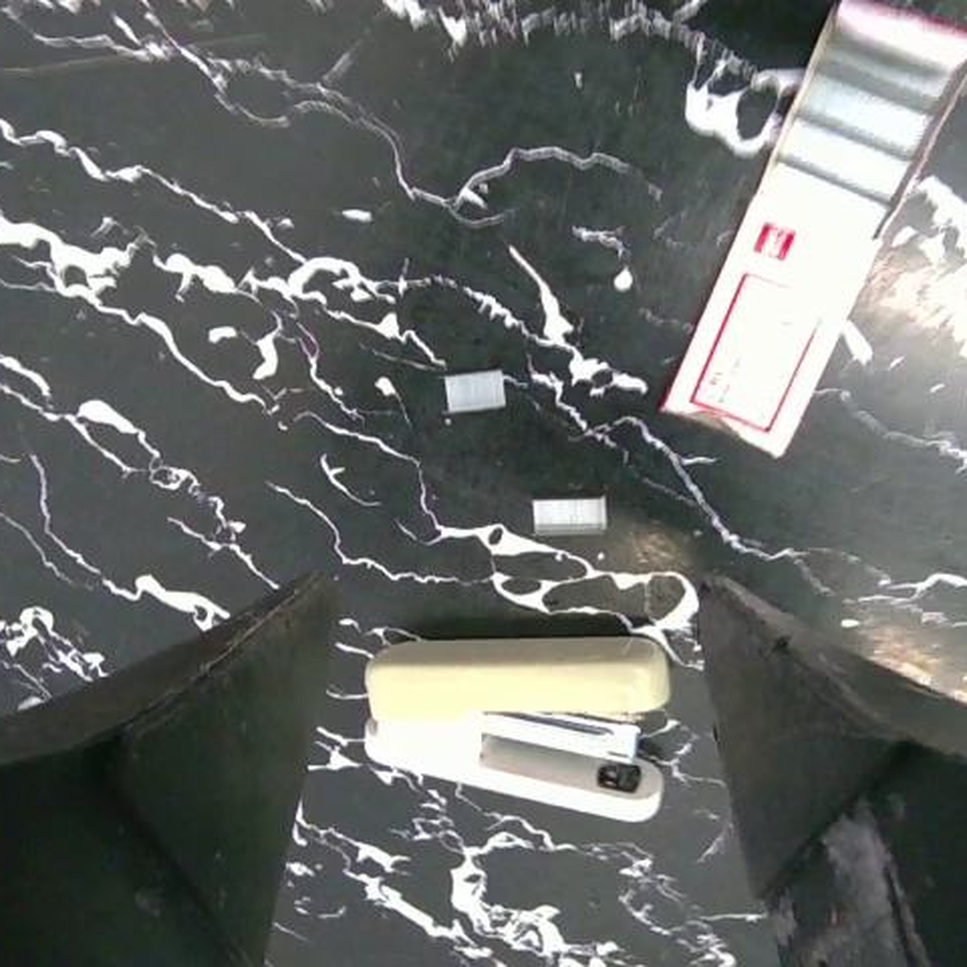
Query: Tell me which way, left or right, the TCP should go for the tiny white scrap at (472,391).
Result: left
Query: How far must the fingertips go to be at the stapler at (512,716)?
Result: 127 mm
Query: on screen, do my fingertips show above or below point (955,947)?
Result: above
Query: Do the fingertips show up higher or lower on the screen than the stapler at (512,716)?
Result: higher
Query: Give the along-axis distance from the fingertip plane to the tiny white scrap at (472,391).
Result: 120 mm
